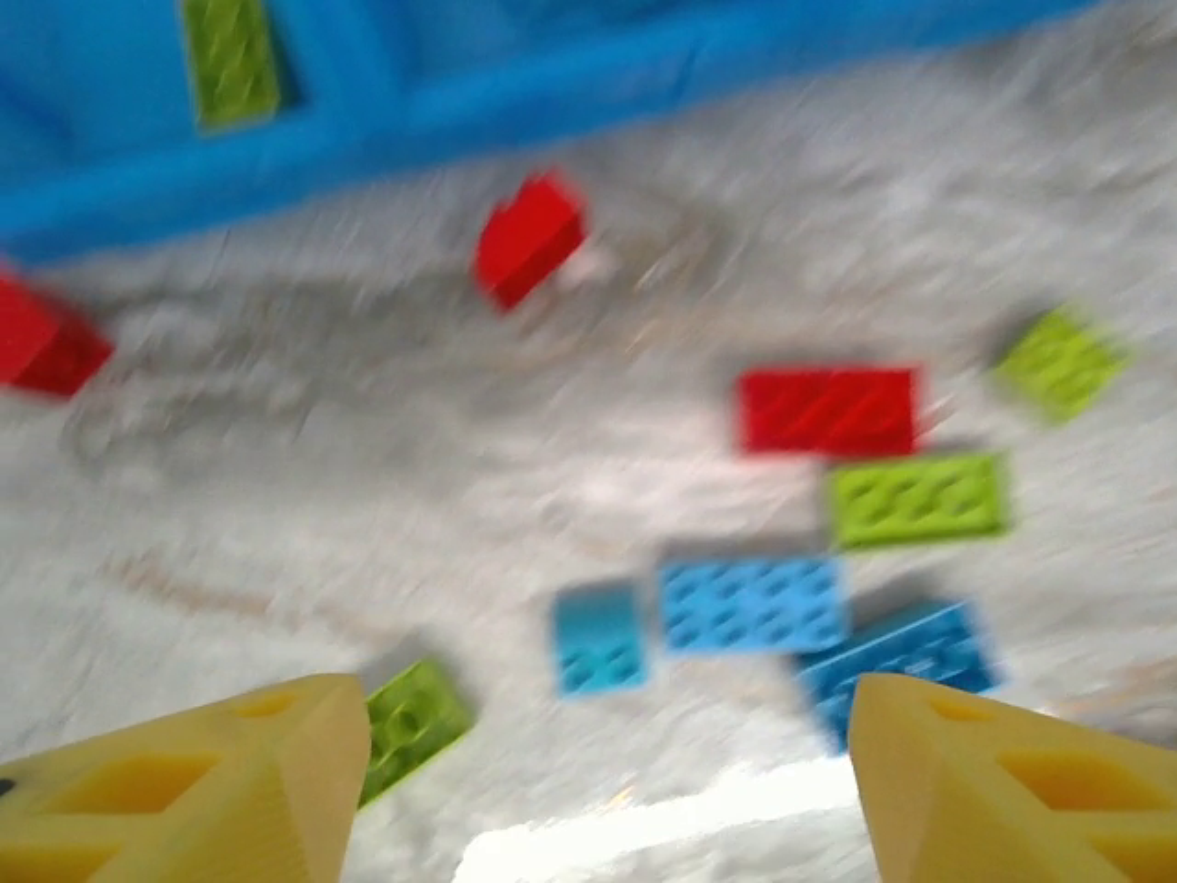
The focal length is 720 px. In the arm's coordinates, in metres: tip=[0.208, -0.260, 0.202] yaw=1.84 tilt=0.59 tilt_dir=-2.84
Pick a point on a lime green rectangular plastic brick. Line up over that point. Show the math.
Lime green rectangular plastic brick: at (953, 495)
Spot straight below the gripper: (617, 608)
Gap right in the image ~ 0.124 m
Gap up in the image ~ 0.040 m
Image right, in the arm's axes = (cos(yaw), sin(yaw)) = (cos(1.84), sin(1.84)) = (-0.266, 0.964)
Image up, in the arm's axes = (-sin(yaw), cos(yaw)) = (-0.964, -0.266)
Move = gap right * image right + gap up * image up = 0.124 * (-0.266, 0.964) + 0.040 * (-0.964, -0.266) = (-0.072, 0.109) m
Goal = tip + move = (0.208, -0.260) + (-0.072, 0.109) = (0.136, -0.151) m
Length of the move = sqrt((-0.072)**2 + 0.109**2) = 0.131 m
Lined up to begin with (within 0.02 m)? 0.131 >= 0.02, so no
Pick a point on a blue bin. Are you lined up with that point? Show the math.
Blue bin: at (401, 83)
Spot straight below the gripper: (617, 608)
Gap right in the image ~ -0.070 m
Gap up in the image ~ 0.174 m
Image right, in the arm's axes = (cos(yaw), sin(yaw)) = (cos(1.84), sin(1.84)) = (-0.266, 0.964)
Image up, in the arm's axes = (-sin(yaw), cos(yaw)) = (-0.964, -0.266)
Move = gap right * image right + gap up * image up = -0.070 * (-0.266, 0.964) + 0.174 * (-0.964, -0.266) = (-0.149, -0.114) m
Goal = tip + move = (0.208, -0.260) + (-0.149, -0.114) = (0.059, -0.374) m
Length of the move = sqrt((-0.149)**2 + (-0.114)**2) = 0.188 m
Lined up (within 0.02 m)? 0.188 >= 0.02, so no
